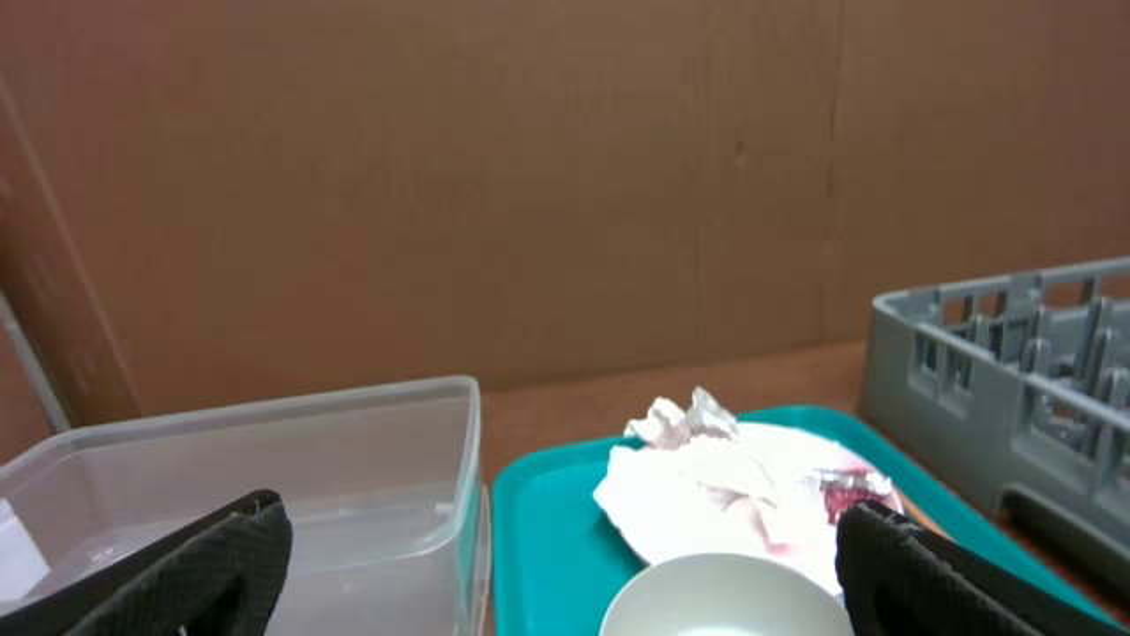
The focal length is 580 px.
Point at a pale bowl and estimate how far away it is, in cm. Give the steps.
Location: (715, 598)
Opposite edges: (617, 594), (830, 594)
Size in the image = 830 − 617 = 213 px
Physical size ≈ 10.4 cm
Depth = focal length × physical size ÷ size in the image = 580 × 10.4 ÷ 213 = 28.3 cm
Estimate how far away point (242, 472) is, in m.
0.429
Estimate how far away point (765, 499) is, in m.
0.367
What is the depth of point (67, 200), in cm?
56.3
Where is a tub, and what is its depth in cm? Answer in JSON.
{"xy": [267, 467], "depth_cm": 43.1}
